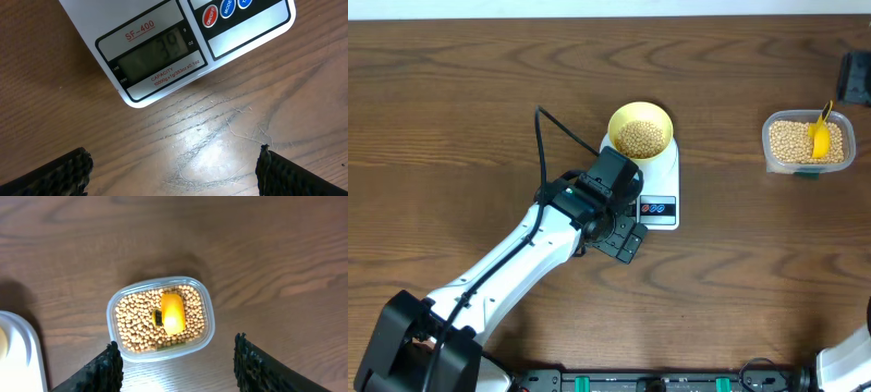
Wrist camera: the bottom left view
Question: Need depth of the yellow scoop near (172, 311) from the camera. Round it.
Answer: 26 cm

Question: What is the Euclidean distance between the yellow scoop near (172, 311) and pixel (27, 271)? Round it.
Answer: 30 cm

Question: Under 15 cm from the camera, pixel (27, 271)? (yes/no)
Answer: no

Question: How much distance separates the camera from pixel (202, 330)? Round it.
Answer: 29 cm

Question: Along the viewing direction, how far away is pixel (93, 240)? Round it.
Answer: 34 cm

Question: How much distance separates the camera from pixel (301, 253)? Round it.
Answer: 35 cm

